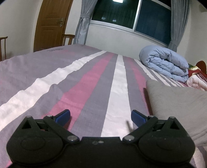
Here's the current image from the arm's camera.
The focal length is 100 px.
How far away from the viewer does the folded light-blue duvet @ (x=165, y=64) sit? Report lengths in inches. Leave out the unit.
29.5
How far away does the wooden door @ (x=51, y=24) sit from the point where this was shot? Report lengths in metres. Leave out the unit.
1.387
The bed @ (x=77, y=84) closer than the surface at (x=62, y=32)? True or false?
True
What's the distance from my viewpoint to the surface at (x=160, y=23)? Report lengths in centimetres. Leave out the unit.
128.0
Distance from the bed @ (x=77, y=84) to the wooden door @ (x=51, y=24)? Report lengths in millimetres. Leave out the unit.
1878
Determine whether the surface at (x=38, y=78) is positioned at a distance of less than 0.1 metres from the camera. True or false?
False
